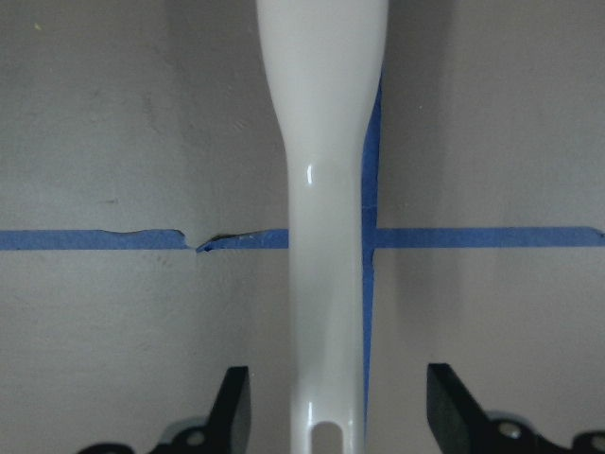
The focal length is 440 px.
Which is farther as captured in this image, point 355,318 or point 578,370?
point 578,370

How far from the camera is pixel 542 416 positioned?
23.6 centimetres

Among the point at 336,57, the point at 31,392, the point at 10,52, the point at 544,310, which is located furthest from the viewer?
the point at 31,392

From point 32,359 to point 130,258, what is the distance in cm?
8.5

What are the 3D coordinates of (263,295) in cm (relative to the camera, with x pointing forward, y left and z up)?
(21.4, 2.0, -3.3)

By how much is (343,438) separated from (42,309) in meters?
0.167

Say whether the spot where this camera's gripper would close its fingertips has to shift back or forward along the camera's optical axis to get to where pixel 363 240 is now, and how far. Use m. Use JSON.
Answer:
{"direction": "forward", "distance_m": 0.042}

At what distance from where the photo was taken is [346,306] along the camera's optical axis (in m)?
0.137

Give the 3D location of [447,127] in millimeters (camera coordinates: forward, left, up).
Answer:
(184, -60, 42)

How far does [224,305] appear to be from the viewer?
0.216 meters

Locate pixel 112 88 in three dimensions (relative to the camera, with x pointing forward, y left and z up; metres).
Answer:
(0.181, 0.079, 0.058)

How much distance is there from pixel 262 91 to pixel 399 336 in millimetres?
134

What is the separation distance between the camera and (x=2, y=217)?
0.663 ft

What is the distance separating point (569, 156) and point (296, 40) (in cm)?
13.3

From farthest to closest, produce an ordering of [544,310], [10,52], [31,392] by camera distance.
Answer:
[31,392], [544,310], [10,52]

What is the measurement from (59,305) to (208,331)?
0.075 m

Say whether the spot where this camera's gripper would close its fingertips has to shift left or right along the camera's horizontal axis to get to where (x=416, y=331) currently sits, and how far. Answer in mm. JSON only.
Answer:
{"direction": "right", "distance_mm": 44}

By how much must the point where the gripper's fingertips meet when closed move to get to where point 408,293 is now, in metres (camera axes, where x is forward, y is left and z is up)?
(0.051, -0.038, 0.026)

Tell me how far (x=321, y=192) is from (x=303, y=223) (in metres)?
0.011

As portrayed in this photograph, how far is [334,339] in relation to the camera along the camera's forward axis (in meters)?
0.136

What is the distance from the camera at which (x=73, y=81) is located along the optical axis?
18.0 centimetres

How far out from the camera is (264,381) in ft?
0.759

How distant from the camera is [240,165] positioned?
0.191m

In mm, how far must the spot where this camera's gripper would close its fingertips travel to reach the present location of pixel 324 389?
27

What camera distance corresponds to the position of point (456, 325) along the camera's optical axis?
0.217m

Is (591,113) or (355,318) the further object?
(591,113)

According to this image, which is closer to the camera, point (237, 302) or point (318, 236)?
point (318, 236)
